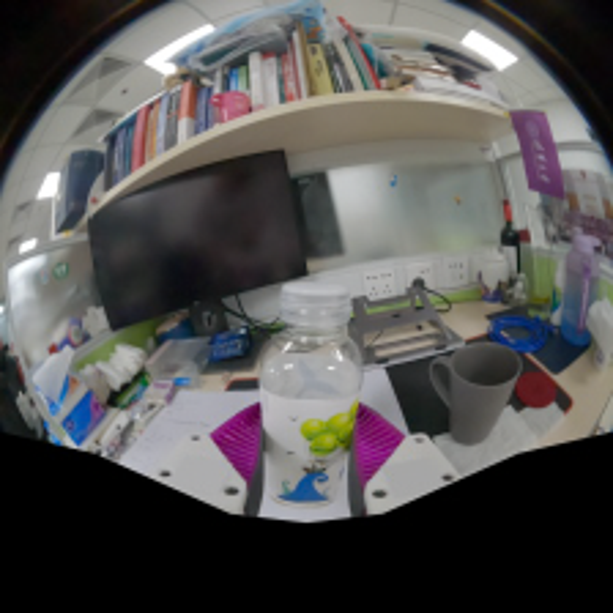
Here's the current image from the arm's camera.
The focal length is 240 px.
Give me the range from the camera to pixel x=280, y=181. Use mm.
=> about 491 mm
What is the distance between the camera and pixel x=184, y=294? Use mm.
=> about 514 mm
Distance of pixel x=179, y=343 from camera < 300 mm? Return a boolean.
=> false
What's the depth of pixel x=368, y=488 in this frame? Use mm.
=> about 61 mm
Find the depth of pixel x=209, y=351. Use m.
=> about 0.534 m
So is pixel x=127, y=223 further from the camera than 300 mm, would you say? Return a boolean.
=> true
